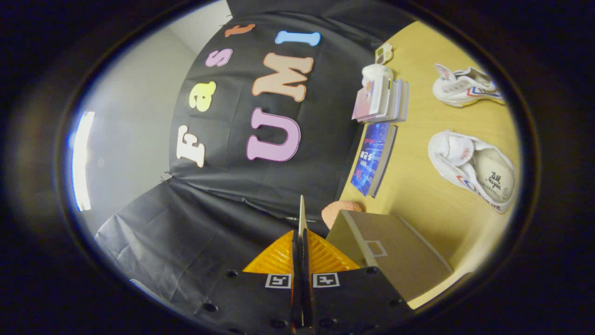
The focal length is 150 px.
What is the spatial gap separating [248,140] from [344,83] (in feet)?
2.207

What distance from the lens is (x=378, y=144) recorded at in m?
0.447

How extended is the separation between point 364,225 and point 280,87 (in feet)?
2.779

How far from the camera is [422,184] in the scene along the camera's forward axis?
262mm

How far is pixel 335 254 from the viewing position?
9.3 centimetres

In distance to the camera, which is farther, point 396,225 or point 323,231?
point 323,231

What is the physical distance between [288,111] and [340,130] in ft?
1.000

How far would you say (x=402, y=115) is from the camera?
353 mm

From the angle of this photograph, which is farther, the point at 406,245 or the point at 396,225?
the point at 396,225

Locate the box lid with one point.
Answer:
(301, 211)

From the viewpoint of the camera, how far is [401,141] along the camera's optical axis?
37.9 cm

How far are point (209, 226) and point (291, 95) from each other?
955mm

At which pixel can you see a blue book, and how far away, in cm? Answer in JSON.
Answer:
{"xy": [374, 158], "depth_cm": 45.7}

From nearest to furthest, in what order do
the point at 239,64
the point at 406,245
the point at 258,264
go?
1. the point at 258,264
2. the point at 406,245
3. the point at 239,64

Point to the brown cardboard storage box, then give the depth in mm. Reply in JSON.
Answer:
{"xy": [395, 253], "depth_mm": 161}

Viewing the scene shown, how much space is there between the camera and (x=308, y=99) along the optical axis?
2.448 feet

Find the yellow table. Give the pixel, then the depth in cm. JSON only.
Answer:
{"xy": [427, 205], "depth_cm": 22.6}

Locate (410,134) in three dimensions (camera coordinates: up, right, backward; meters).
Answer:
(0.123, 0.308, -0.334)

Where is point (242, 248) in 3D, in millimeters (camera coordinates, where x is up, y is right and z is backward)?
(-441, -298, -653)

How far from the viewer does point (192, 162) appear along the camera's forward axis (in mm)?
915

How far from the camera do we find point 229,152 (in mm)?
874
